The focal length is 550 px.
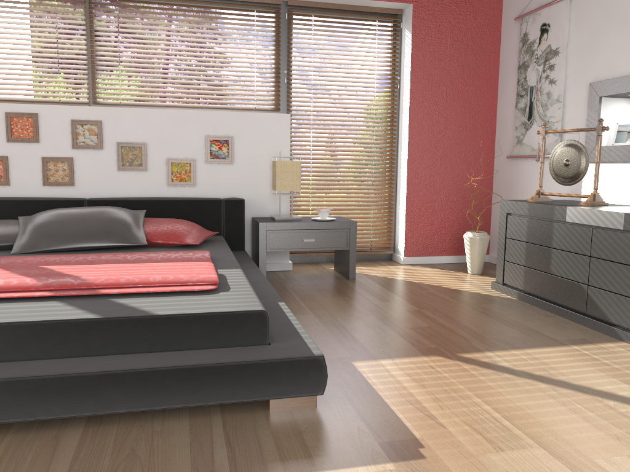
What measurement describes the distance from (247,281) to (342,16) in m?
2.93

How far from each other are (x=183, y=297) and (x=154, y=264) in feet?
1.52

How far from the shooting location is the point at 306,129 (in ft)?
14.8

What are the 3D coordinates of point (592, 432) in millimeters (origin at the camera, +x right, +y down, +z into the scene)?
(860, 609, 1689)

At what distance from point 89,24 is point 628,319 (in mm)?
3917

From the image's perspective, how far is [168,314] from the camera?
1818 mm

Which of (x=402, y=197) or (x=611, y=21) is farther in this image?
(x=402, y=197)

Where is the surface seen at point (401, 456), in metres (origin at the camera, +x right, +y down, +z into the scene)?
(0.24, 0.62, 1.53)

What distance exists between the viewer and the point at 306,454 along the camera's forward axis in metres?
1.54

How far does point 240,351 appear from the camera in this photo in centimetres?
183

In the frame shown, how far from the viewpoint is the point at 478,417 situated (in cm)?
178

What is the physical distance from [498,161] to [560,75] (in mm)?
952

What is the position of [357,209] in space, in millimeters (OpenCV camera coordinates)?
(362, -221, 4622)

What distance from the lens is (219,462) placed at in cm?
149

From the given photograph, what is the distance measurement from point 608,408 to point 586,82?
2500mm

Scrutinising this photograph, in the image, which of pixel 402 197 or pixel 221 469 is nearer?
pixel 221 469

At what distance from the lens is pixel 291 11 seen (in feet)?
14.2

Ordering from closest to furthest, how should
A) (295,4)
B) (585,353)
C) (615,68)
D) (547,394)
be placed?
(547,394)
(585,353)
(615,68)
(295,4)

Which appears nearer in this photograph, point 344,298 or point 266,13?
point 344,298

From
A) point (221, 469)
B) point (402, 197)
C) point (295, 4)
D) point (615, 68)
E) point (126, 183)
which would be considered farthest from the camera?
point (402, 197)

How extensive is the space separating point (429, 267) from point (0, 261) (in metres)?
3.09

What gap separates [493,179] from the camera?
469cm

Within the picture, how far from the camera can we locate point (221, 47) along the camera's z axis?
420cm
